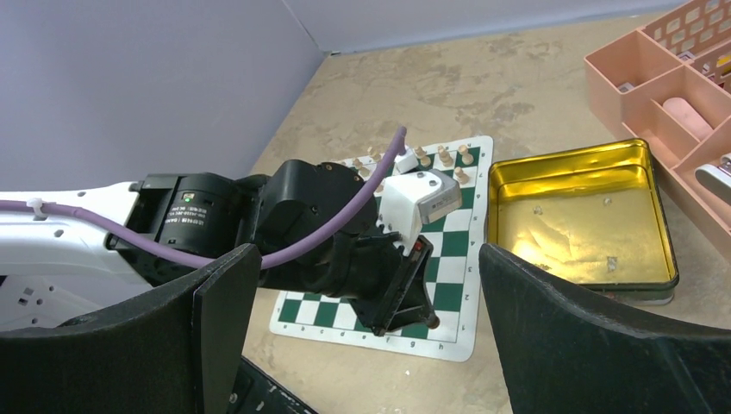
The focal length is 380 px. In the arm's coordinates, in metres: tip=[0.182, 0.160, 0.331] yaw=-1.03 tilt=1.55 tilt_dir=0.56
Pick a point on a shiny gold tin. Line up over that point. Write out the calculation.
Shiny gold tin: at (577, 215)
Spot straight below the gripper: (533, 396)
Offset right in the picture ≈ 0.099 m
Offset up in the picture ≈ 0.188 m
Picture right, in the arm's axes = (cos(yaw), sin(yaw)) = (cos(-1.03), sin(-1.03)) = (0.515, -0.857)
Picture up, in the arm's axes = (-sin(yaw), cos(yaw)) = (0.857, 0.515)
Move = offset right * picture right + offset up * picture up = 0.099 * (0.515, -0.857) + 0.188 * (0.857, 0.515) = (0.212, 0.012) m
Target = tip + move = (0.182, 0.160) + (0.212, 0.012) = (0.394, 0.172) m
Distance to move = sqrt(0.212^2 + 0.012^2) = 0.212 m
Lined up already (within 0.02 m)? 0.212 >= 0.02, so no
